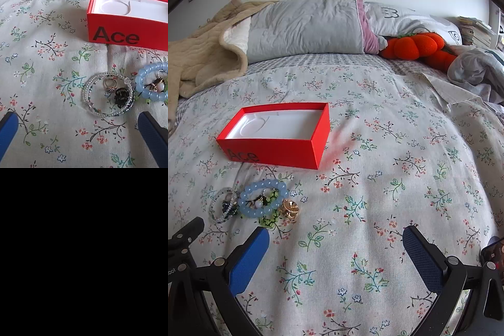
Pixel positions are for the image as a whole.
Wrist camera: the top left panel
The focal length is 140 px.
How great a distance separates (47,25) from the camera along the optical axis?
0.773 ft

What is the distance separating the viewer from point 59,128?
0.531 ft

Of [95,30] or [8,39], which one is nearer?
[95,30]

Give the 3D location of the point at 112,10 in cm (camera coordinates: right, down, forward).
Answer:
(4.7, -11.7, 20.3)

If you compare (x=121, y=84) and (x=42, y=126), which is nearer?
(x=42, y=126)

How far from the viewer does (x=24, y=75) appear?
197 mm

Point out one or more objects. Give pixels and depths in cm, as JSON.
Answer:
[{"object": "red box", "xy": [143, 27], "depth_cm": 17.3}]

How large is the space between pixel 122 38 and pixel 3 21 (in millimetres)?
256

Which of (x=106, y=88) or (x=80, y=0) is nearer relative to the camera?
(x=106, y=88)

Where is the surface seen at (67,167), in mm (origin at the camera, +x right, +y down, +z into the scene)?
(-17, 93, 137)

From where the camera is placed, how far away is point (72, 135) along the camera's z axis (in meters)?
0.156

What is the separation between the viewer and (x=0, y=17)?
0.267 m

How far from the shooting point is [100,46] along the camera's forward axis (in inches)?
8.62

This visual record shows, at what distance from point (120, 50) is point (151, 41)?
5.3cm

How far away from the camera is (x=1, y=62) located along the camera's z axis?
20.4 centimetres

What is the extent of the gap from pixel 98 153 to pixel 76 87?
89 millimetres

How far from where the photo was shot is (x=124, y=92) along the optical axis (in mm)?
166

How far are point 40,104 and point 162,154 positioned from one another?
0.501 feet
